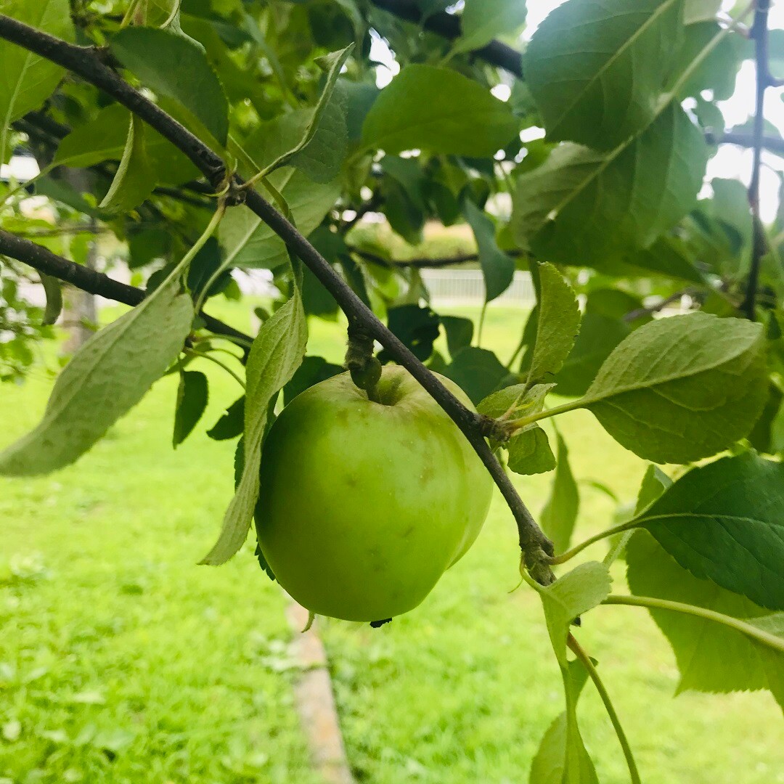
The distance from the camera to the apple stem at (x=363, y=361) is 293 millimeters.
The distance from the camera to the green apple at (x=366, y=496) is 273 millimeters.
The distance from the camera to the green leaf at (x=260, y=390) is 253 millimeters.
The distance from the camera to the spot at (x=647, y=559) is 353 millimeters.
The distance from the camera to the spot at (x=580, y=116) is 395 millimeters.
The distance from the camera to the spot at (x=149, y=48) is 255 millimeters.
